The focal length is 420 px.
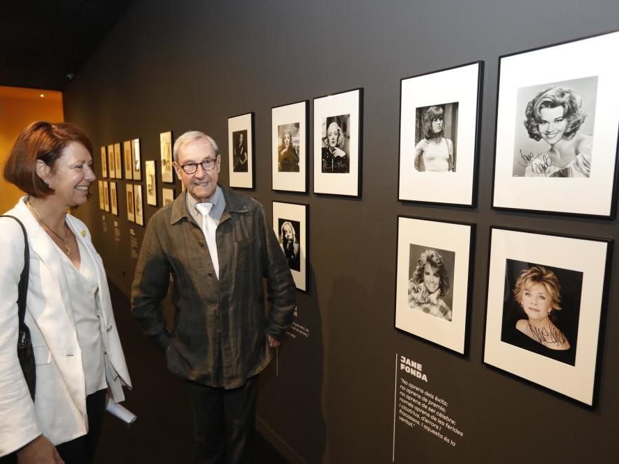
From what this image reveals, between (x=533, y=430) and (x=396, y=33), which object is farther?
(x=396, y=33)

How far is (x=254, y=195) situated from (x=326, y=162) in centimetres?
86

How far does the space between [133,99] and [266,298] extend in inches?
147

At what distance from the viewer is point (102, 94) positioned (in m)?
6.79

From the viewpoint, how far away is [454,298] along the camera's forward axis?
1.65 m

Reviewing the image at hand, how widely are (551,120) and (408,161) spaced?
56 cm

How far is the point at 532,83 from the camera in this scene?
133cm

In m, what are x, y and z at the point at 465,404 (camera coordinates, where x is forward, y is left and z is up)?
(1.67, -0.61, -0.68)

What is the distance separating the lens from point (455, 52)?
5.12 ft

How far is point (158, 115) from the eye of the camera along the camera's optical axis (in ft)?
14.9

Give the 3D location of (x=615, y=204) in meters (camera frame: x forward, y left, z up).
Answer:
(1.19, -0.85, 0.08)

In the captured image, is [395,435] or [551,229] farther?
[395,435]

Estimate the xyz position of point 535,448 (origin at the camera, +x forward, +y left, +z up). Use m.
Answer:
(1.44, -0.77, -0.74)

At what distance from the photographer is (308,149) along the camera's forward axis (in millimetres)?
2327

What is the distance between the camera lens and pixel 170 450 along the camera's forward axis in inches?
113

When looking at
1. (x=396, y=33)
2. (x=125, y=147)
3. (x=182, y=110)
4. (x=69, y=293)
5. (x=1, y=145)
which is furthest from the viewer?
(x=1, y=145)

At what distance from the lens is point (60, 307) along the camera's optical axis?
53.6 inches

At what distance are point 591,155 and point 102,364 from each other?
1.80 metres

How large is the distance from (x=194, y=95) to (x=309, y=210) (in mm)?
1889

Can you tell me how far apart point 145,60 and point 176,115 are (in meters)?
1.25

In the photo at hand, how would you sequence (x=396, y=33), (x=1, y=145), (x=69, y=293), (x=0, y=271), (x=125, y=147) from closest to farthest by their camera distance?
1. (x=0, y=271)
2. (x=69, y=293)
3. (x=396, y=33)
4. (x=125, y=147)
5. (x=1, y=145)

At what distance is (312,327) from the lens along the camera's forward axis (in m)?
2.51

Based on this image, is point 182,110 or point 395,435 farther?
point 182,110
